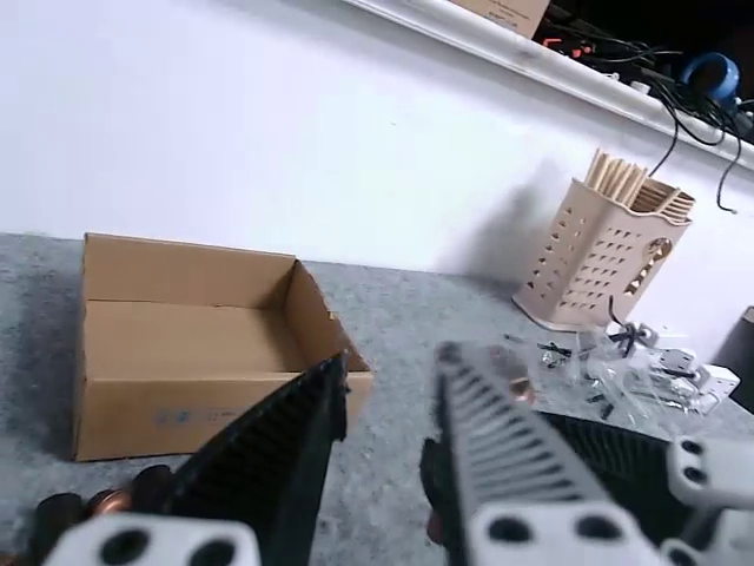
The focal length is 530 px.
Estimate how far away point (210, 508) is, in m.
0.082
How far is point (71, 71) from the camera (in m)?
0.382
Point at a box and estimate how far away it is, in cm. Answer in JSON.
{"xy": [189, 343], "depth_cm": 36.9}
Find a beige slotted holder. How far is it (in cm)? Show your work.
Location: (613, 254)
Edges: (565, 329), (628, 208)
Apparent size = √((628 - 565)² + (329 - 208)²) = 136 px
Real size ≈ 15.5 cm
Distance = focal length · real size / apparent size = 530 · 15.5 / 136 = 60.4 cm
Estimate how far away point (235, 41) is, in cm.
42.1
